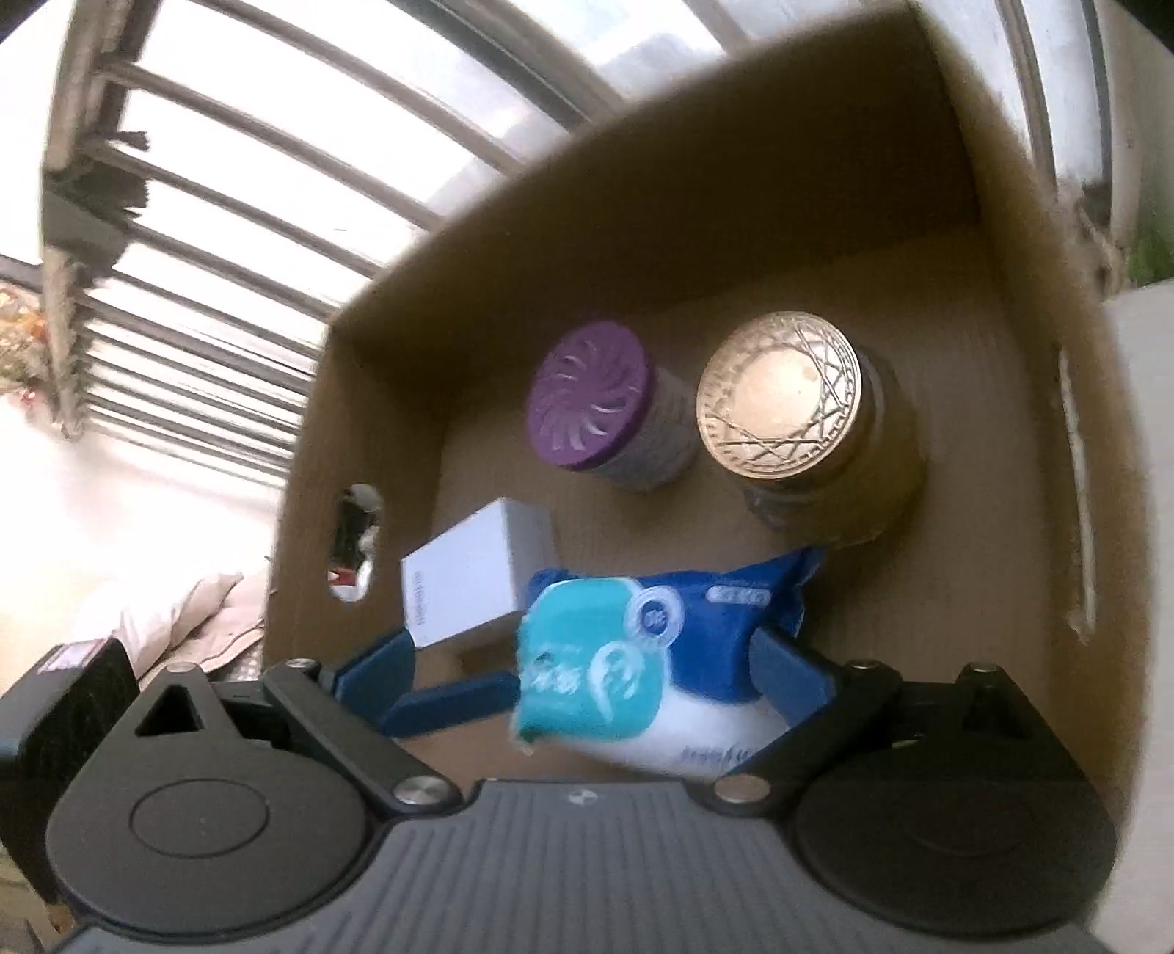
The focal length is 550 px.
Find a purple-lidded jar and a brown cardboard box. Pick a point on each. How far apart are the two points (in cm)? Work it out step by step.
Purple-lidded jar: at (605, 412), depth ≈ 21.8 cm
Brown cardboard box: at (845, 177), depth ≈ 16.2 cm
Difference in the image plane ≈ 12.4 cm
Depth difference = 21.8 - 16.2 = 5.6 cm
Distance = √(difference in the image plane² + depth difference²) = √(12.4² + 5.6²) = 13.6 cm
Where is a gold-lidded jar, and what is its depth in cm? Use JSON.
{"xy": [805, 415], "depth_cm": 14.4}
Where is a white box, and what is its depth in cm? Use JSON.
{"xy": [467, 581], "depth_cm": 28.0}
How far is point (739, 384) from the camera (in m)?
0.160
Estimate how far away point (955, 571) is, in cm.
16.0
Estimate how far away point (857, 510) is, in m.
0.165
